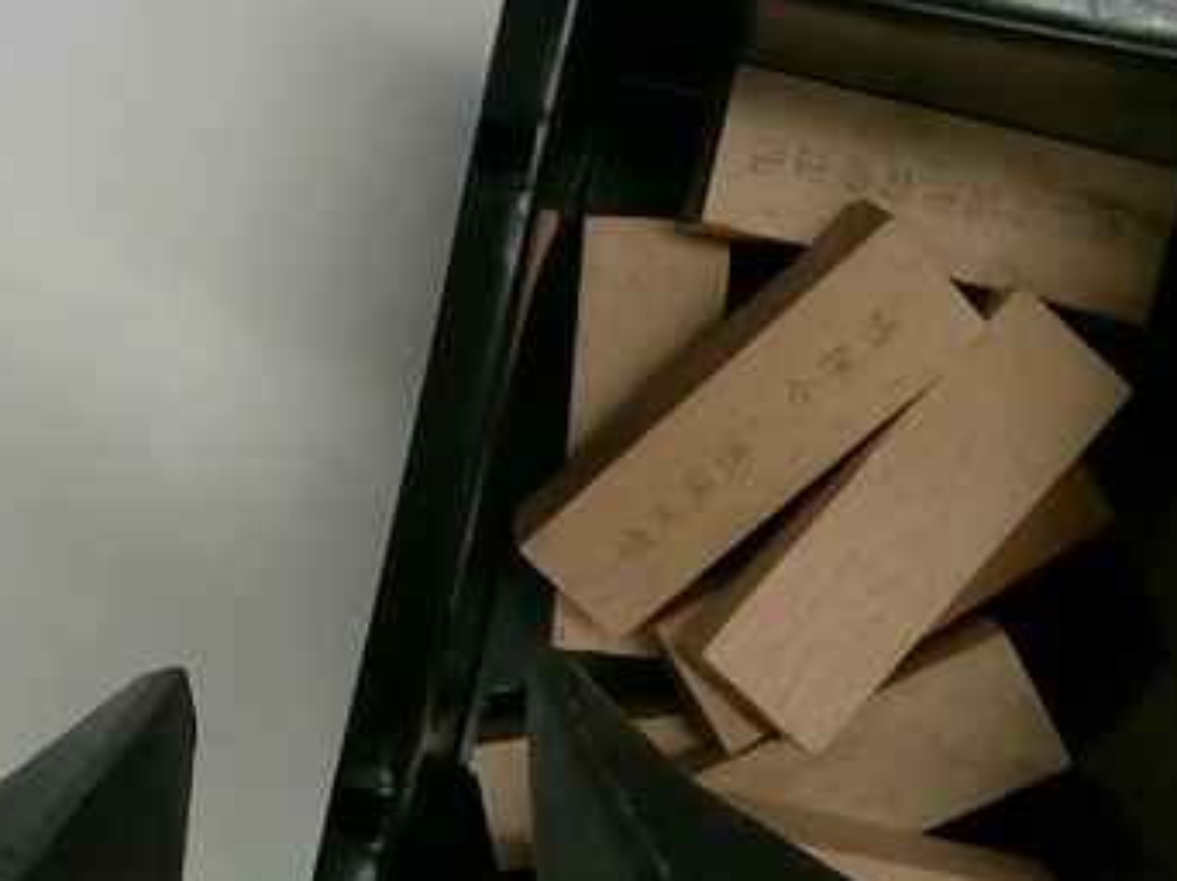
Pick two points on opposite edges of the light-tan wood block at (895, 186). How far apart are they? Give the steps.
True span: about 7.0 cm
Edges: (717, 143), (1162, 252)
Apparent span = sqrt((1162 - 717)^2 + (252 - 143)^2) = 458 px
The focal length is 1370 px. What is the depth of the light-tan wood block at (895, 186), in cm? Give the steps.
Distance = focal length * true span / apparent span = 1370 * 7.0 / 458 = 20.9 cm
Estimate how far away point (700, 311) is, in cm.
22.0
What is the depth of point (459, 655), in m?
0.201
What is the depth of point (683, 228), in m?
0.218
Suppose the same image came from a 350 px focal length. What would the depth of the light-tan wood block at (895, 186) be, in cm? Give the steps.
Distance = focal length * true span / apparent span = 350 * 7.0 / 458 = 5.3 cm
